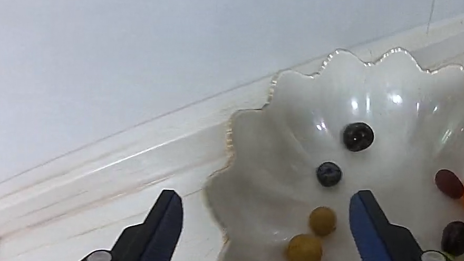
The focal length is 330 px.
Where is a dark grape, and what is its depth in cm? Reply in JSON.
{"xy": [357, 135], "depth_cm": 29.0}
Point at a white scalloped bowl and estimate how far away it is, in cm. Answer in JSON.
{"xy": [395, 87], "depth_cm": 30.4}
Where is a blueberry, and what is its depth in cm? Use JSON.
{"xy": [328, 174], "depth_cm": 27.3}
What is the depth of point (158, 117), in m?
0.281
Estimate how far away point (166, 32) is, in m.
0.232
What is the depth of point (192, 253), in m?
0.254
